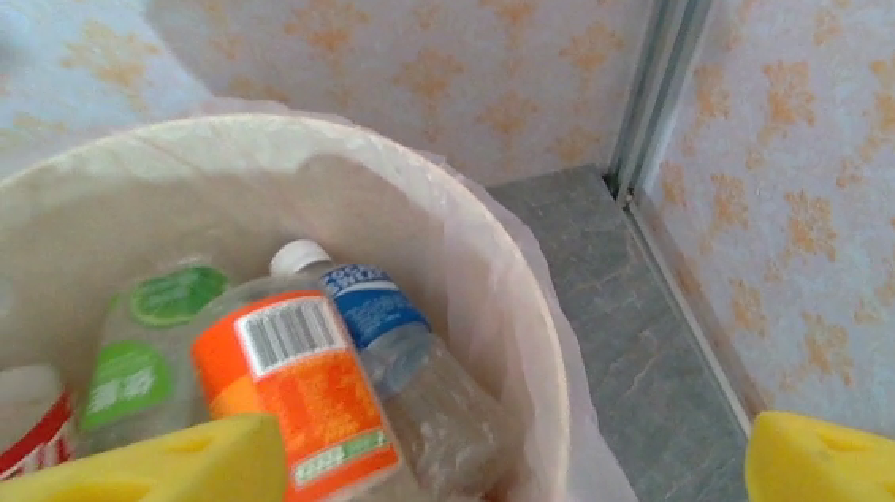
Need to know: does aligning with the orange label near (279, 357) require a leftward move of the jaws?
yes
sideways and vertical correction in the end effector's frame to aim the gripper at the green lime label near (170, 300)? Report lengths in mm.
156 mm to the left and 86 mm down
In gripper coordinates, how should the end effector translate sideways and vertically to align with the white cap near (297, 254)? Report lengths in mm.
116 mm to the left and 94 mm down
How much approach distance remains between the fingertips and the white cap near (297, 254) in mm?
approx. 218 mm
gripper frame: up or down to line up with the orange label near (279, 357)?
down
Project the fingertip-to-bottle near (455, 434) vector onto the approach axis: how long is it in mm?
approx. 127 mm
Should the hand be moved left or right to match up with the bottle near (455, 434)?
left
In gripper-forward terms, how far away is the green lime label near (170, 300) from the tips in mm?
approx. 163 mm
